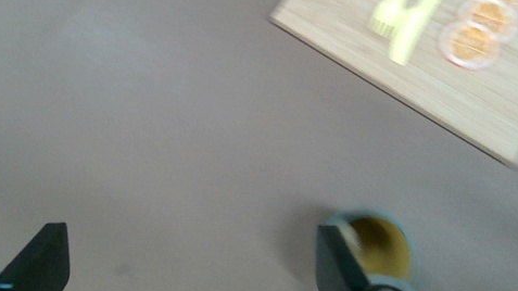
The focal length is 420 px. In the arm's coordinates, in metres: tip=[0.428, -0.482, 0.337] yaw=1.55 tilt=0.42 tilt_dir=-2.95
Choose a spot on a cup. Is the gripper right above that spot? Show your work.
Cup: at (378, 242)
Spot straight below the gripper: (239, 234)
Gap right in the picture: about 0.153 m
Gap up in the picture: about -0.011 m
Picture right, in the arm's axes = (cos(yaw), sin(yaw)) = (cos(1.55), sin(1.55)) = (0.021, 1.000)
Picture up, in the arm's axes = (-sin(yaw), cos(yaw)) = (-1.000, 0.021)
Move = gap right * picture right + gap up * picture up = 0.153 * (0.021, 1.000) + (-0.011) * (-1.000, 0.021) = (0.014, 0.153) m
Goal = tip + move = (0.428, -0.482) + (0.014, 0.153) = (0.442, -0.329) m
Distance to move = sqrt(0.014^2 + 0.153^2) = 0.154 m
Lined up (within 0.02 m)? 0.154 >= 0.02, so no
